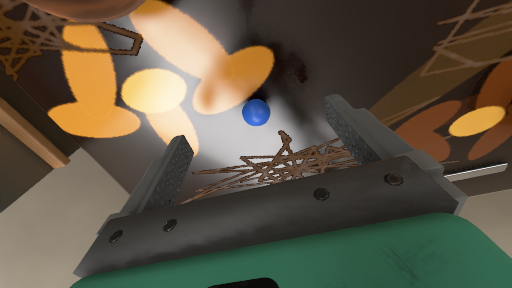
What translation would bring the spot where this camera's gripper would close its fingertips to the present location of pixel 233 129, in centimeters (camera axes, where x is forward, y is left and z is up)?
(5.2, 2.2, 0.2)

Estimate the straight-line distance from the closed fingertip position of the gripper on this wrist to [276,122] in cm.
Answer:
5.5

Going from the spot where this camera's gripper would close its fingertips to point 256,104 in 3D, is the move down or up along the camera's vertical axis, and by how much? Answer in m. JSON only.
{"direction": "up", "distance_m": 0.021}

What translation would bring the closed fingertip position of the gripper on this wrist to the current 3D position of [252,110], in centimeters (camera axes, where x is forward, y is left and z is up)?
(1.7, 0.2, 1.6)

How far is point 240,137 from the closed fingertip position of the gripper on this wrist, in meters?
0.060

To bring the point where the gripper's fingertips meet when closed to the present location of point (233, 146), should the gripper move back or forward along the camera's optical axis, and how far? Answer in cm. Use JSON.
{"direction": "forward", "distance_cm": 6.5}

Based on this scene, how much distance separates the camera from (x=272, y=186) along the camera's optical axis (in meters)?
0.066

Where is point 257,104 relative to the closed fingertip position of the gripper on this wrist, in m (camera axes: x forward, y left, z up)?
(0.018, -0.003, 0.022)

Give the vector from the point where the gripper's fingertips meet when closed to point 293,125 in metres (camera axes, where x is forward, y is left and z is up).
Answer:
(0.052, -0.041, 0.006)

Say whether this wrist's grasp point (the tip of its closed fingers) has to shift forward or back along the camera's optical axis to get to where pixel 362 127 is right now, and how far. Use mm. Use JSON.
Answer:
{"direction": "back", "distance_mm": 54}

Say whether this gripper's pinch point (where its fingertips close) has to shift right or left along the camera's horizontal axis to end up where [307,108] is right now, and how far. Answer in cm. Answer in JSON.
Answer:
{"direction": "right", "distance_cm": 5.3}

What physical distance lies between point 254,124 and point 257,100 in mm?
22

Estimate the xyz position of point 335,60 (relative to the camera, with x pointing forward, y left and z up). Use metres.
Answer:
(0.168, -0.070, 0.073)

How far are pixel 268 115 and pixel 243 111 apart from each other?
0.076ft

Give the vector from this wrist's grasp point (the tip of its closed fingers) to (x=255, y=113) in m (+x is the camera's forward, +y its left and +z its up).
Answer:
(0.016, -0.001, 0.013)

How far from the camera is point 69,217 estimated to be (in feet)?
2.676

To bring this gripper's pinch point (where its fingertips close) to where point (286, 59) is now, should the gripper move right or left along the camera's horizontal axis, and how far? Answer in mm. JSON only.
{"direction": "right", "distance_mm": 28}

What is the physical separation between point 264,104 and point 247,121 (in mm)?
22

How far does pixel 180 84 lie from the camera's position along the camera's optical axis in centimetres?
17.5

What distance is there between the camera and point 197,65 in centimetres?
16.6
